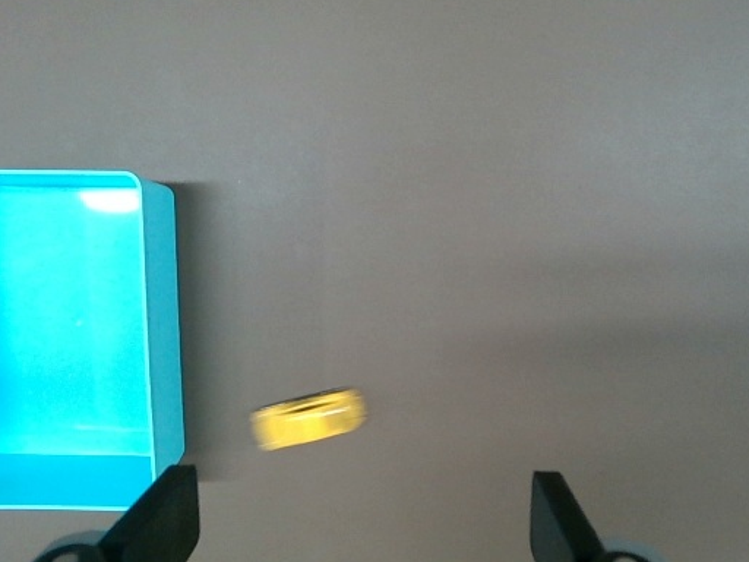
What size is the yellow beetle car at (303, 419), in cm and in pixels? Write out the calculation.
Actual span ≈ 12.8 cm
Endpoints: (253, 432), (363, 404)
Apparent span = √((363 - 253)² + (432 - 404)²) = 114 px
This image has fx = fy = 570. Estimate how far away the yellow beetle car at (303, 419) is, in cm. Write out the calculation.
Depth = focal length × actual span / apparent span = 570 × 12.8 / 114 = 64.0 cm
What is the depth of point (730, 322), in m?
0.622
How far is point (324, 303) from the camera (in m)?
0.615
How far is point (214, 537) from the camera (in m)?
0.652
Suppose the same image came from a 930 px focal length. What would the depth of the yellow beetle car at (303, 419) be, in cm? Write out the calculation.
Depth = focal length × actual span / apparent span = 930 × 12.8 / 114 = 104.4 cm
